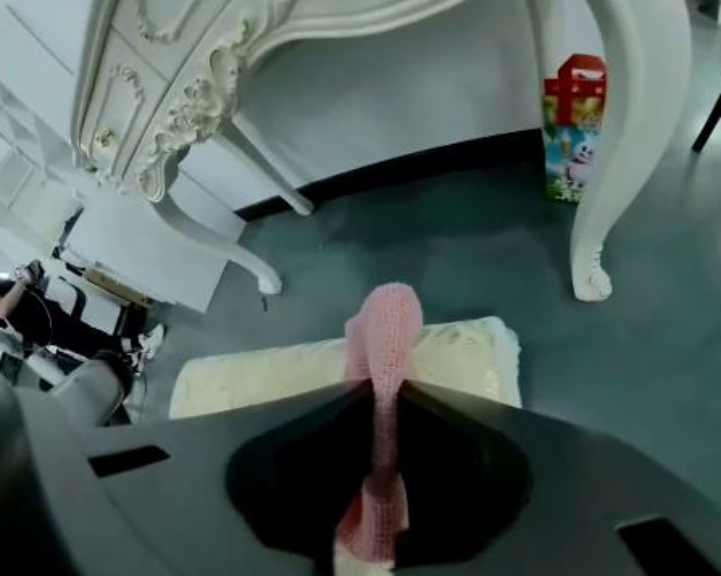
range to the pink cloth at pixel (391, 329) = 11.2 centimeters
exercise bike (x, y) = not visible
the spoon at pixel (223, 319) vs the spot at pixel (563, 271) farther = no spoon in this image
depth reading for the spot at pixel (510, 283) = 48.0 centimeters
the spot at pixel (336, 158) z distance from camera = 79.1 centimeters
